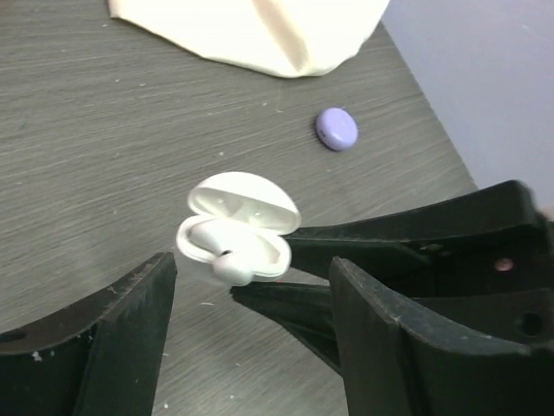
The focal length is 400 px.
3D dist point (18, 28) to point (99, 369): 33.3 cm
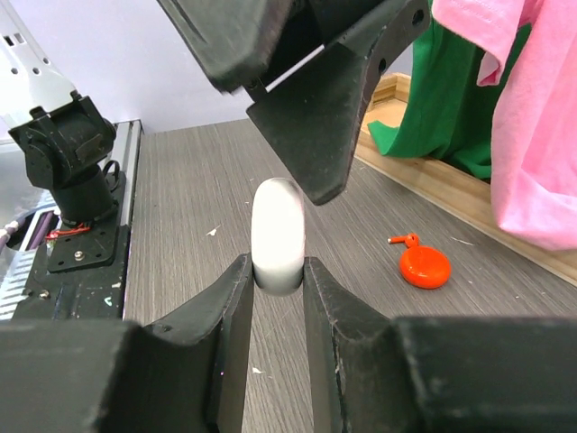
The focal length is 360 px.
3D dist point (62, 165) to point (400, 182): 41.5 cm
